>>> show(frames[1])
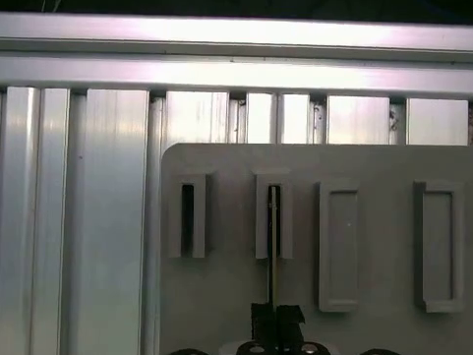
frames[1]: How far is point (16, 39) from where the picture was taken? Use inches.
Roughly 7.6 inches

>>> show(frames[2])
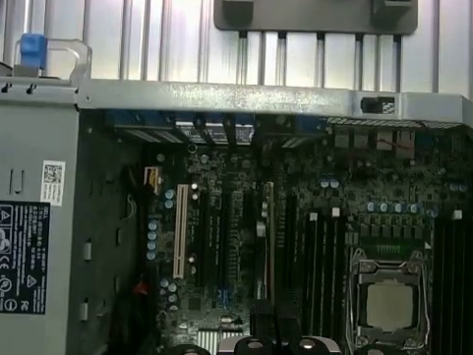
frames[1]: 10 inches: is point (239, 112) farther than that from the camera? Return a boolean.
False

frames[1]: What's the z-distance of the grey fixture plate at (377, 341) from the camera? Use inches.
Roughly 7.1 inches

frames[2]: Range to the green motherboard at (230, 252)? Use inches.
Roughly 14.5 inches

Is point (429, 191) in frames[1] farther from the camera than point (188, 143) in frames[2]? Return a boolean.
False

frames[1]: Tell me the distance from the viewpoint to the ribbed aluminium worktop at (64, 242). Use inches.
Roughly 7.7 inches

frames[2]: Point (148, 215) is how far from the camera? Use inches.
Roughly 14.6 inches

